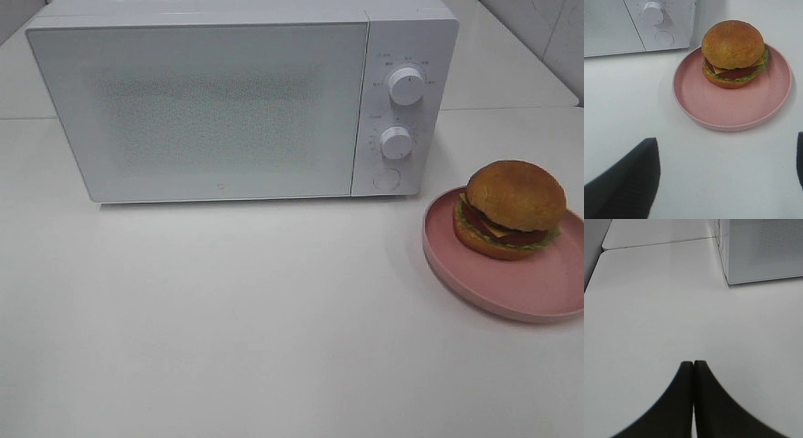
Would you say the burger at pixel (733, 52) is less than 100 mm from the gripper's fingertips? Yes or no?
No

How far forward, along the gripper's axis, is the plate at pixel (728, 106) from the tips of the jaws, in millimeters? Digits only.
303

